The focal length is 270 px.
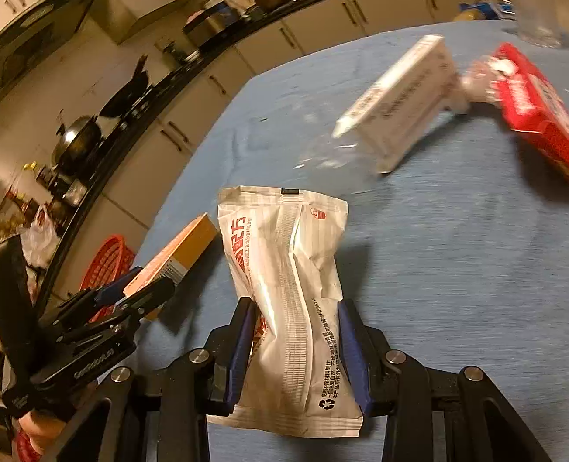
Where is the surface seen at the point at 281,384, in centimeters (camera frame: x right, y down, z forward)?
(-0.2, 6.1, 9.5)

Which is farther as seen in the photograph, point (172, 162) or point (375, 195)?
point (172, 162)

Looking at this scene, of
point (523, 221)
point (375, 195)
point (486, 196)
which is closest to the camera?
point (523, 221)

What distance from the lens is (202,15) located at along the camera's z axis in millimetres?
1119

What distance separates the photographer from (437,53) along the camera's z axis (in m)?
0.145

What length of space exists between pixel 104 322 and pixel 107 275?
1.429ft

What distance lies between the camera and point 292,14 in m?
1.056

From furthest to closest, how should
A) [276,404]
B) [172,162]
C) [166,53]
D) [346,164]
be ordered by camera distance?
[166,53] → [172,162] → [346,164] → [276,404]

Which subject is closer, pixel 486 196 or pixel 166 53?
pixel 486 196

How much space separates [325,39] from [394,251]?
1.433 m

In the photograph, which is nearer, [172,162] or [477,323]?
[477,323]

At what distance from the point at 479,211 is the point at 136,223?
3.365 ft

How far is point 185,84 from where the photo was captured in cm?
107.2

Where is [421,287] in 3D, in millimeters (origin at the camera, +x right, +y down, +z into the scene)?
(79, 33, 139)

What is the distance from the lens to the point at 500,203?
5.28 inches

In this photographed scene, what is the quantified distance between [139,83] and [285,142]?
1.168 metres

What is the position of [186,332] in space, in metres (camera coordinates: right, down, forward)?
(-0.088, 0.089, 0.214)

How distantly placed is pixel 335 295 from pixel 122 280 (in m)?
0.208

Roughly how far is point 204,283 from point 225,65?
1447 mm

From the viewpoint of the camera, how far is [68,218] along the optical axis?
0.743 metres

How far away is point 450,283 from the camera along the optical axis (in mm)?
130

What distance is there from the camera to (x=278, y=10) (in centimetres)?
110.8

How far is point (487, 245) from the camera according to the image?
0.128 meters
